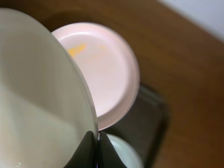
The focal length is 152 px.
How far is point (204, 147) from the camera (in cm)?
35.0
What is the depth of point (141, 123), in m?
0.312
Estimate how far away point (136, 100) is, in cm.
31.4
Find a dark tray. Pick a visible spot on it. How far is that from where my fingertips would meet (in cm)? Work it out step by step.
Where the fingertips would meet: at (95, 139), depth ≈ 9.5 cm
Dark tray: at (149, 122), depth ≈ 31.7 cm
Ahead = object depth − fingertip depth = 31.7 − 9.5 = 22.2 cm
Right of the fingertips ≈ 11.2 cm
Down from the fingertips ≈ 4.7 cm
Total distance = √(ahead² + right² + down²) = √(22.2² + 11.2² + 4.7²) = 25.3 cm
